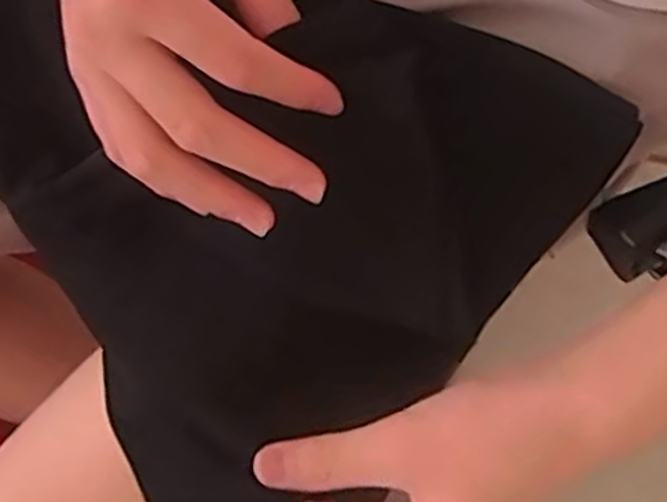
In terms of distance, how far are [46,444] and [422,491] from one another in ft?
0.65

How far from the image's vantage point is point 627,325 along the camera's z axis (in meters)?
0.32

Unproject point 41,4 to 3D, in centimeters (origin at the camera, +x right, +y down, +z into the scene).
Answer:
(-14.0, -11.8, 37.4)

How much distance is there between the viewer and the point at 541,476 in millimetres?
304

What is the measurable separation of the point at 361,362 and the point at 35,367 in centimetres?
31.1

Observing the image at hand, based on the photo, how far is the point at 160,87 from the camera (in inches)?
10.84

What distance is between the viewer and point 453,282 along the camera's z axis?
345 mm

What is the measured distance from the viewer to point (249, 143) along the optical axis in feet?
0.95

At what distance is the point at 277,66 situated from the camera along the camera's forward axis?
0.929 ft

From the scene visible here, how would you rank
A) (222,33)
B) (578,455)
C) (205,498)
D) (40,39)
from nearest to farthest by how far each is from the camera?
(222,33) → (578,455) → (205,498) → (40,39)

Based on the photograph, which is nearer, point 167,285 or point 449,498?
point 449,498

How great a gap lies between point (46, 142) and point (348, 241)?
14.7 cm

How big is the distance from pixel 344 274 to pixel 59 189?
0.420 feet

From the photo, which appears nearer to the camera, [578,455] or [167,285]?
[578,455]

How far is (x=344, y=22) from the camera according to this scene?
1.236 ft

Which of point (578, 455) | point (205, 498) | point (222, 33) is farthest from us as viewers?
point (205, 498)

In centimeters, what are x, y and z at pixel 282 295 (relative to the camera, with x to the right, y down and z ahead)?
(-2.2, 1.8, 35.4)

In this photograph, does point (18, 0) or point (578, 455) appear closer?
point (578, 455)

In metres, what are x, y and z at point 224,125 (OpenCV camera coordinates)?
(-0.039, -0.045, 0.284)

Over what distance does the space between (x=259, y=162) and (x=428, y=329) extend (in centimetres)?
10.2

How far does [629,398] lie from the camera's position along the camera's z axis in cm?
30.6

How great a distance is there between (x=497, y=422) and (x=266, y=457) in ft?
0.30

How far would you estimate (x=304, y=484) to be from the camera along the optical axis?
0.33 metres
